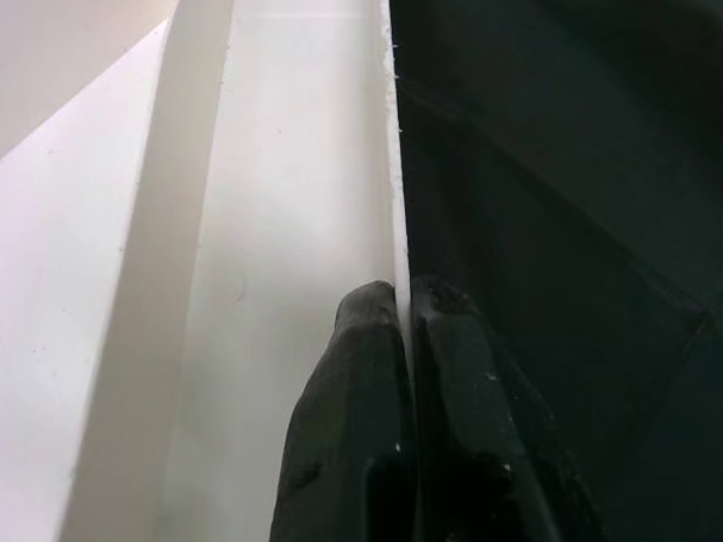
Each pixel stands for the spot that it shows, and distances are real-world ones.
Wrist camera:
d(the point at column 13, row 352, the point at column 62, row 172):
2.5 inches
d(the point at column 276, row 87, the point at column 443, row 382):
6.0 inches
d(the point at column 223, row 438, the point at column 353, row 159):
3.8 inches
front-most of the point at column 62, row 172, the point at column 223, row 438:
the point at column 223, row 438
